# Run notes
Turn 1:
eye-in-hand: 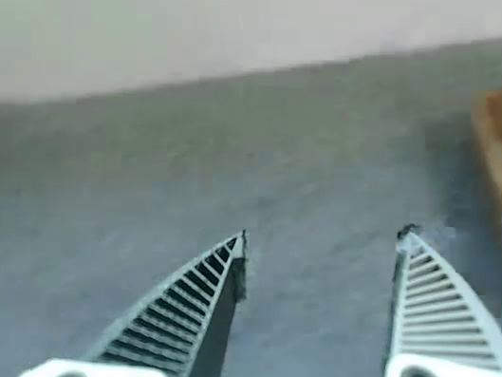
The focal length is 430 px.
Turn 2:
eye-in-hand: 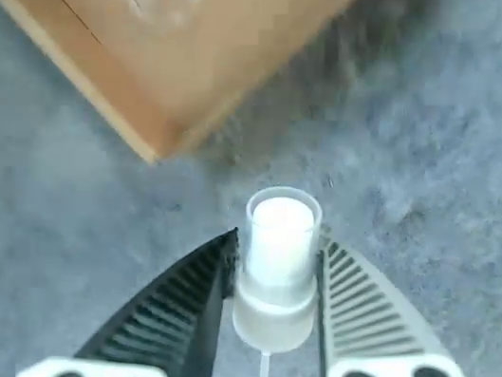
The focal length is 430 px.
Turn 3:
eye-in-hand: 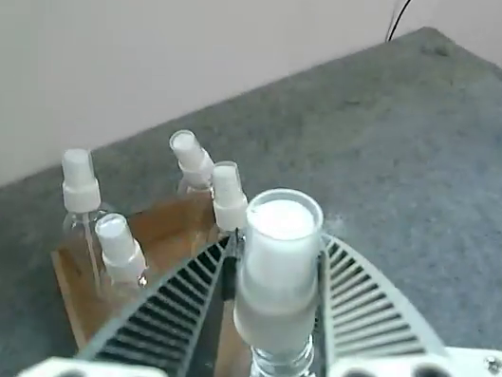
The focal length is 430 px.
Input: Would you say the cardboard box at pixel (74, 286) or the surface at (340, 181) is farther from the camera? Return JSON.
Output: {"estimate": "surface at (340, 181)"}
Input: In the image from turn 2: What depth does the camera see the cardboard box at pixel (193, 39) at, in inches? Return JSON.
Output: {"estimate_in": 7.7}
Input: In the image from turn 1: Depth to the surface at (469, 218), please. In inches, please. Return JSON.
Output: {"estimate_in": 10.9}
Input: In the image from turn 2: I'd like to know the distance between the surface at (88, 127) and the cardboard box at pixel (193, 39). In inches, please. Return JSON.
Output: {"estimate_in": 2.7}
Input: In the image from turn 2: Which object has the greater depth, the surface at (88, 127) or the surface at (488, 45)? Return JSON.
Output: {"estimate": "surface at (88, 127)"}
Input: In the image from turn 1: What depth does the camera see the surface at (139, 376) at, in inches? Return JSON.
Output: {"estimate_in": 3.0}
